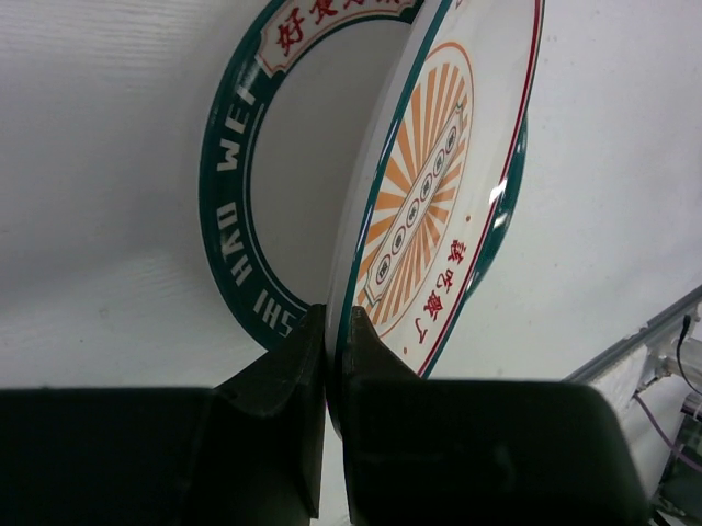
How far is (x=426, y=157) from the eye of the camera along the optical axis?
17.1 cm

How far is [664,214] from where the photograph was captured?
1.682ft

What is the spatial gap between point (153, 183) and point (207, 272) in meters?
0.047

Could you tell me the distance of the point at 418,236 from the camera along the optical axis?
0.204 meters

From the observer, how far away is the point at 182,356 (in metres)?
0.204

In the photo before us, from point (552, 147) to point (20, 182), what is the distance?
12.90 inches

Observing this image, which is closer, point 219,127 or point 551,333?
point 219,127

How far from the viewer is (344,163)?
21.5 centimetres

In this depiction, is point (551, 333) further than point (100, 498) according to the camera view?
Yes

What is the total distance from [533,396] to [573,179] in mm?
378

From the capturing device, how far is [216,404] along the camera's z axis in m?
0.040

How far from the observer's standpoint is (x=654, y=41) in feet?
1.185

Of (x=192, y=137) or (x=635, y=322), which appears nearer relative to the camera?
(x=192, y=137)

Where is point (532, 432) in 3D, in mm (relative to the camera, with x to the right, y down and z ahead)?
(13, 12, 32)

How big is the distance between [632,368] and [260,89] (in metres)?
0.685

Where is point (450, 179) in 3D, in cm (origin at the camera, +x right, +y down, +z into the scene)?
(4.9, -4.5, 21.7)

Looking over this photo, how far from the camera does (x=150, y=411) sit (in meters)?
0.033
